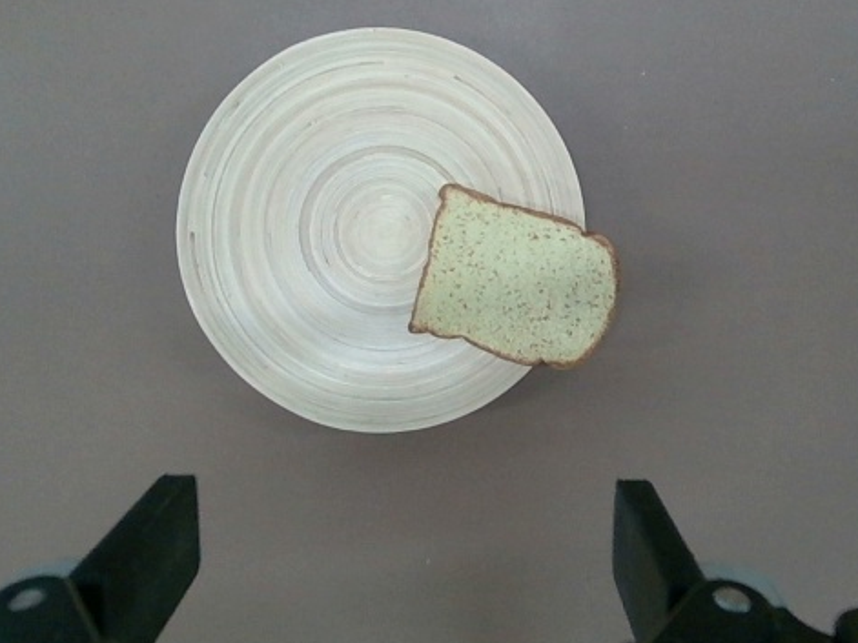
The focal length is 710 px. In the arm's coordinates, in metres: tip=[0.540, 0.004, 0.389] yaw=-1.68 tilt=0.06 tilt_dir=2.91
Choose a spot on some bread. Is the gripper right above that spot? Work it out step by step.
Bread: at (518, 283)
Spot straight below the gripper: (443, 239)
Gap right in the picture ≈ 0.054 m
Gap up in the picture ≈ -0.029 m
Picture right, in the arm's axes = (cos(yaw), sin(yaw)) = (cos(-1.68), sin(-1.68)) = (-0.109, -0.994)
Picture up, in the arm's axes = (-sin(yaw), cos(yaw)) = (0.994, -0.109)
Move = gap right * picture right + gap up * picture up = 0.054 * (-0.109, -0.994) + (-0.029) * (0.994, -0.109) = (-0.035, -0.051) m
Goal = tip + move = (0.540, 0.004) + (-0.035, -0.051) = (0.505, -0.047) m
Length of the move = sqrt((-0.035)^2 + (-0.051)^2) = 0.062 m
Lined up (within 0.02 m)? 0.062 >= 0.02, so no
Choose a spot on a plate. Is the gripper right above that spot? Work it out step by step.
Plate: at (321, 164)
Spot straight below the gripper: (443, 239)
Gap right in the picture ≈ -0.091 m
Gap up in the picture ≈ 0.056 m
Picture right, in the arm's axes = (cos(yaw), sin(yaw)) = (cos(-1.68), sin(-1.68)) = (-0.109, -0.994)
Picture up, in the arm's axes = (-sin(yaw), cos(yaw)) = (0.994, -0.109)
Move = gap right * picture right + gap up * picture up = -0.091 * (-0.109, -0.994) + 0.056 * (0.994, -0.109) = (0.066, 0.084) m
Goal = tip + move = (0.540, 0.004) + (0.066, 0.084) = (0.606, 0.088) m
Length of the move = sqrt(0.066^2 + 0.084^2) = 0.107 m
Lined up (within 0.02 m)? 0.107 >= 0.02, so no
